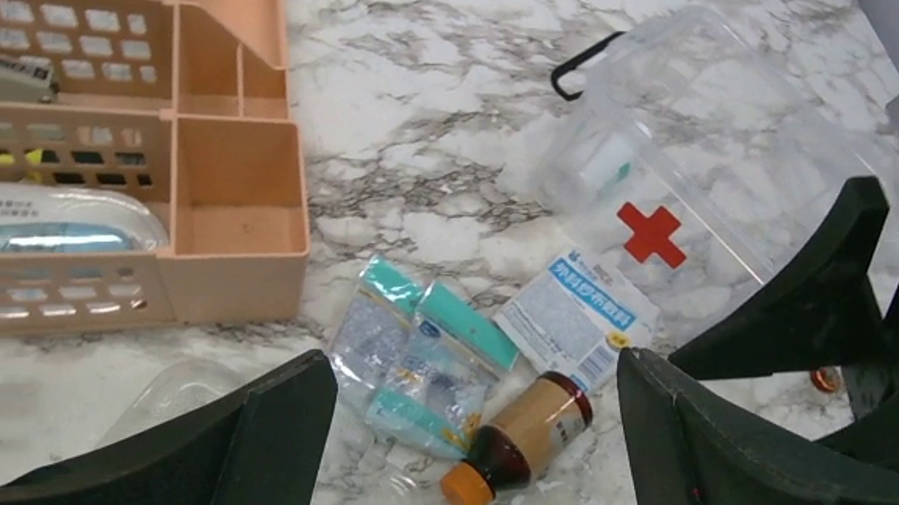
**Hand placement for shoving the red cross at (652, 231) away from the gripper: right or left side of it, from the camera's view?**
left

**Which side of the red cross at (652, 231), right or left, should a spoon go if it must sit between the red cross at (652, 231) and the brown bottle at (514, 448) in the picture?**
left

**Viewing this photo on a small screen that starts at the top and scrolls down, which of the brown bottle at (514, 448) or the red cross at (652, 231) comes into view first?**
the red cross

